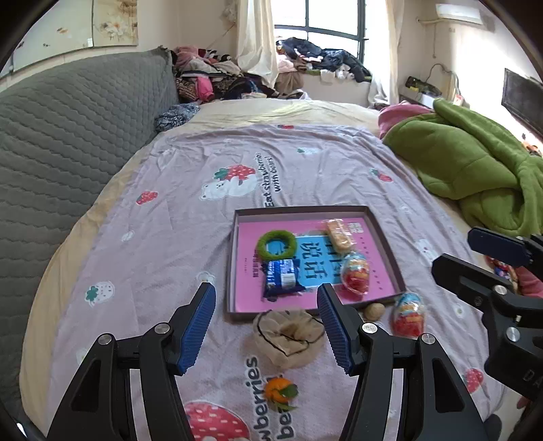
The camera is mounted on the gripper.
Am I right that the wrapped cake at x=338, y=236 is closer to the camera than the small walnut-like nut at x=374, y=311, or not? True or false?

false

What's the camera depth reading for the blue snack packet at x=282, y=277? Round it.

The depth is 0.33 meters.

Can you see whether the beige pouch at x=288, y=334 or the small orange fruit at x=280, y=390 is farther from the camera?

The beige pouch sits farther back.

